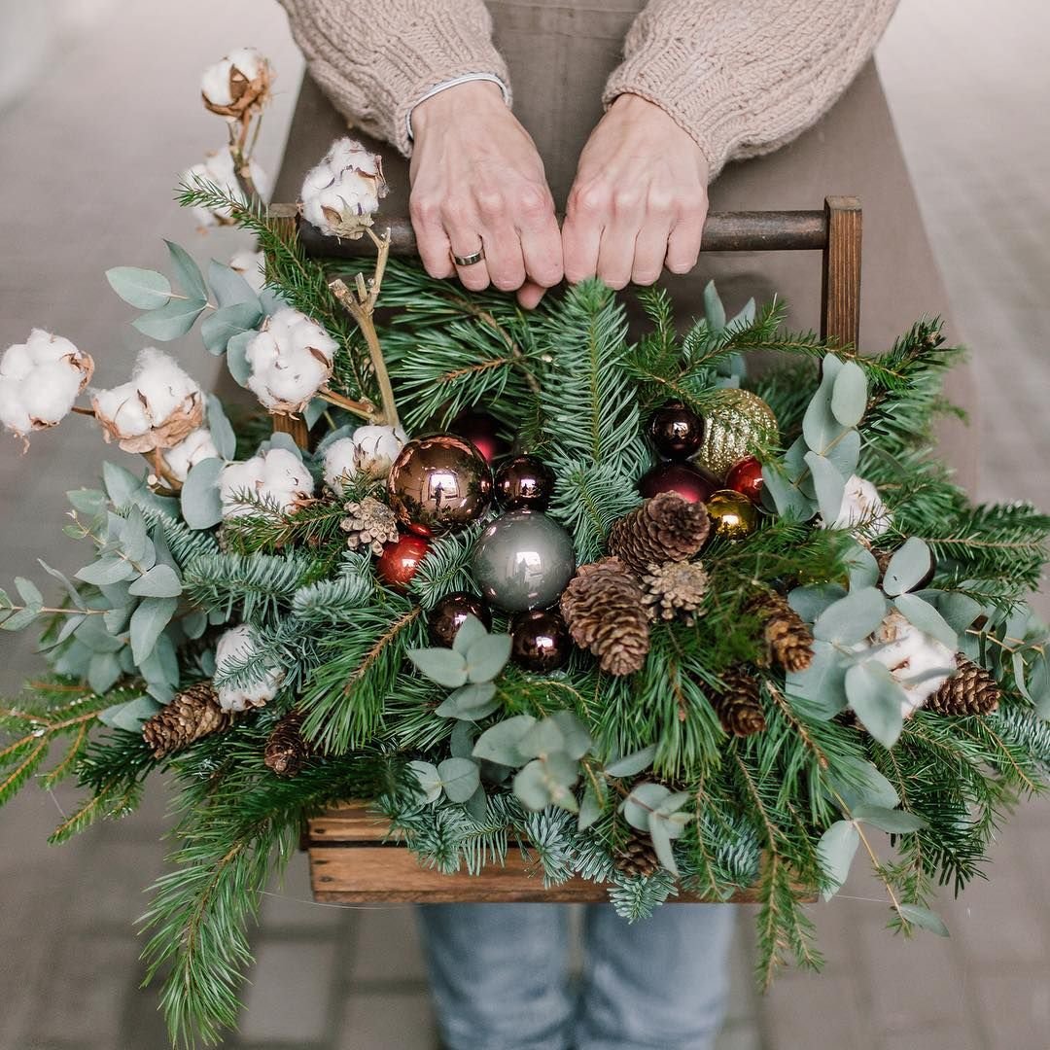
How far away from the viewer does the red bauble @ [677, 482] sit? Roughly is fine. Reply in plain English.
The distance between the lens and the red bauble @ [677, 482] is 88 centimeters.
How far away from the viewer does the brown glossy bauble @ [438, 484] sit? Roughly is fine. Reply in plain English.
The distance between the lens and the brown glossy bauble @ [438, 484] is 86 centimeters.
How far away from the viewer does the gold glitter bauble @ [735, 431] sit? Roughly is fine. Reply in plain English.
The distance between the lens and the gold glitter bauble @ [735, 431] is 91 centimeters.
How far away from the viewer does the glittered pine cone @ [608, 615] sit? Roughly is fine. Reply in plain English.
The distance between the lens and the glittered pine cone @ [608, 615] is 81 centimeters.
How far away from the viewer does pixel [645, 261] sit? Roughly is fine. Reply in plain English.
The distance between the lens and pixel [645, 261] is 93 centimeters.
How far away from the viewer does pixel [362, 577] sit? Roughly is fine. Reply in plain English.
The distance between the lens and pixel [362, 577] is 87 centimeters.
